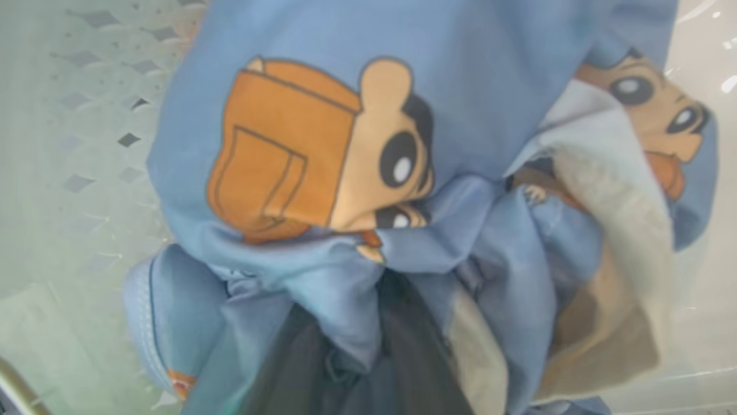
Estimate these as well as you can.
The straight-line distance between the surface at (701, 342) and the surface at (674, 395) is 2.9cm.
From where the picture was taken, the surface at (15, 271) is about 12.8cm away.
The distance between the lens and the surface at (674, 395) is 14.6cm.
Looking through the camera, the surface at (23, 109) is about 12.1cm away.
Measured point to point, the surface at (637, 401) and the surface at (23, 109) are 29.7cm apart.
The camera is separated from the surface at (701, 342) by 13.8cm.
